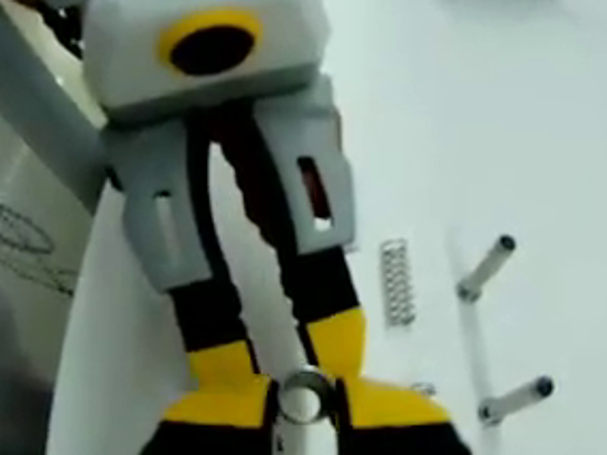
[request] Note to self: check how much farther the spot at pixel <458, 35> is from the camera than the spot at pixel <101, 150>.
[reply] 139 millimeters
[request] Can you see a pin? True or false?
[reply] true
